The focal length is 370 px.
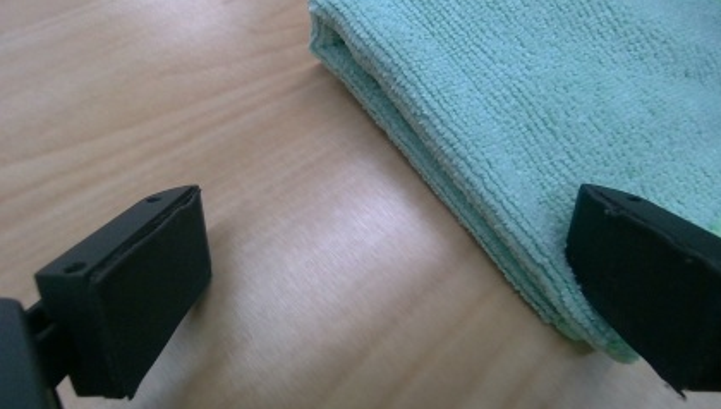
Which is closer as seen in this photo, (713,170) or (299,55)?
(713,170)

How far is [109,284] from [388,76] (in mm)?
73

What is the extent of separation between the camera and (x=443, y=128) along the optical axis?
89mm

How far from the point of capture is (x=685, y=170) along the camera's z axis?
98 millimetres

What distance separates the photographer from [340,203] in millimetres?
105

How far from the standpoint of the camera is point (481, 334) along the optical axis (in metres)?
0.093

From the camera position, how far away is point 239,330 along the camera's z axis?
0.296 feet

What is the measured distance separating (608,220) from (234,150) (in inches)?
3.80

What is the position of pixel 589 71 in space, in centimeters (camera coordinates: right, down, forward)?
(6.4, -3.7, 10.2)

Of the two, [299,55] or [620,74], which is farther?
[299,55]

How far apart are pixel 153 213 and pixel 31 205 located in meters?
0.058

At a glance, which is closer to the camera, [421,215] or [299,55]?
[421,215]

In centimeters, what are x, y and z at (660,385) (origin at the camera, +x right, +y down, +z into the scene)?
(7.3, 4.4, 8.9)

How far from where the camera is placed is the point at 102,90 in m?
0.118

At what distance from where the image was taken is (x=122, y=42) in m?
0.126

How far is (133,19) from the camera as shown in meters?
0.130

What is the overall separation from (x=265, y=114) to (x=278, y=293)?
56 millimetres

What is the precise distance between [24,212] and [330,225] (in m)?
0.082

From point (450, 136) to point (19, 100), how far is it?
0.426 ft

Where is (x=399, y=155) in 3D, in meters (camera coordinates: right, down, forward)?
(0.012, -0.015, 0.113)

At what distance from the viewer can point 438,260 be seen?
0.100 meters
